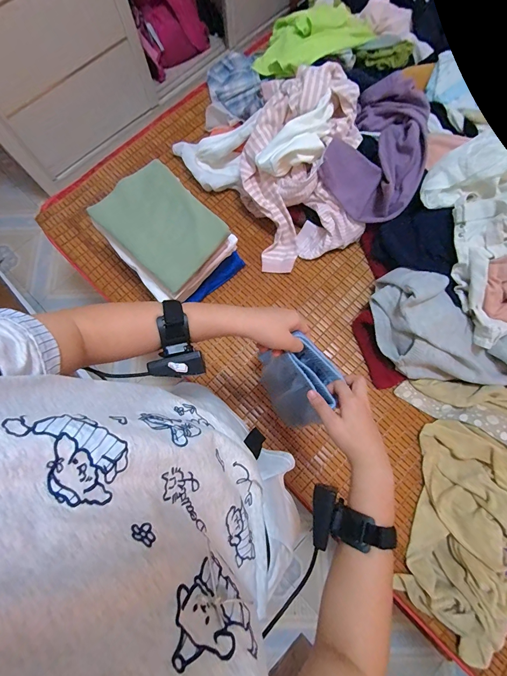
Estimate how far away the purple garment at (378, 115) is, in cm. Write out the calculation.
Opposite edges: (422, 91), (345, 213)
Physical span ≈ 38.4 cm
Apparent span = √((422 - 345)² + (213 - 91)²) = 144 px
Focal length ≈ 310 px
Depth = focal length × physical span / apparent span = 310 × 38.4 / 144 = 82.7 cm
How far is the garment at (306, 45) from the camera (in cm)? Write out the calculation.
Opposite edges: (253, 69), (363, 19)
Physical span ≈ 36.9 cm
Apparent span = √((363 - 253)² + (69 - 19)²) = 121 px
Depth = focal length × physical span / apparent span = 310 × 36.9 / 121 = 94.5 cm
